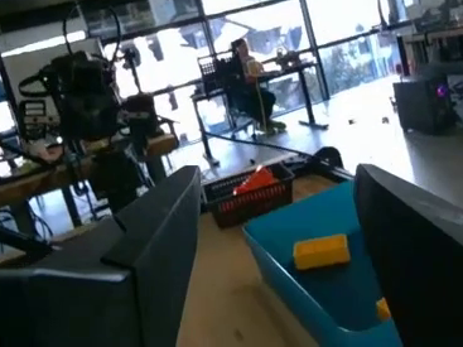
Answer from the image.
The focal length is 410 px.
- How far is the fingertip position from the yellow studded plastic brick near (319, 252) (inches)?
- 16.1in.
